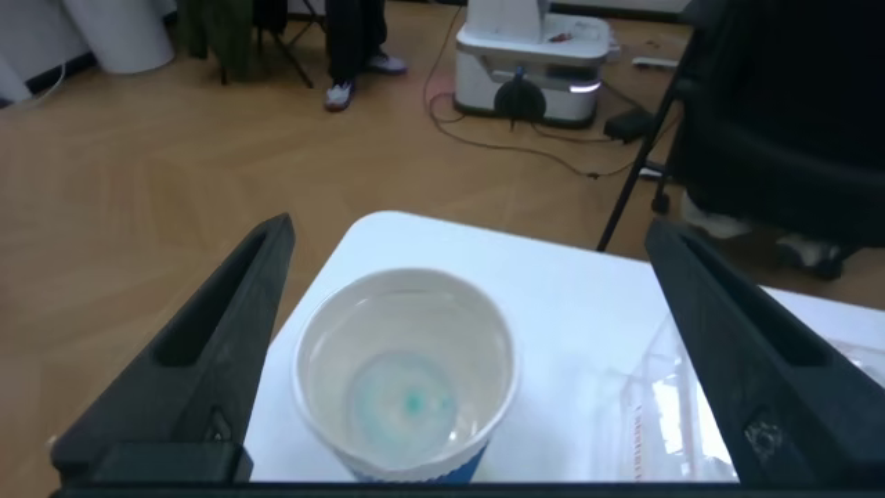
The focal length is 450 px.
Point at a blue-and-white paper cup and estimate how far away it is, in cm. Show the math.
Location: (403, 383)
Edge pixels: (296, 374), (515, 374)
Size in the image = 515 - 296 = 219 px
Physical size ~ 7.1 cm
Distance from the camera = focal length * physical size / size in the image = 450 * 7.1 / 219 = 14.6 cm
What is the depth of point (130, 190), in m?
1.541
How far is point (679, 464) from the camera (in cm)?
16.0
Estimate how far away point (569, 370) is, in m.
0.242
